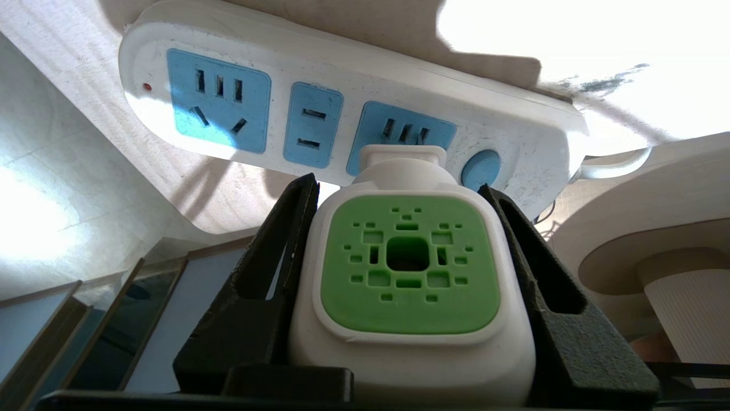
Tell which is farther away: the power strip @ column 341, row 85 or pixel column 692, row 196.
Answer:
pixel column 692, row 196
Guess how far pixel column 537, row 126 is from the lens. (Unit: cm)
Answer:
approximately 14.5 centimeters
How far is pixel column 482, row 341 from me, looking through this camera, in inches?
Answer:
approximately 2.7 inches
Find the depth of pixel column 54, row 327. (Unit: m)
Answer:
approximately 1.748 meters
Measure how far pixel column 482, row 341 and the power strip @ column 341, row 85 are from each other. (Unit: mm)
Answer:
approximately 104 millimeters
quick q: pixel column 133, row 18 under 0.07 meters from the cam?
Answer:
no
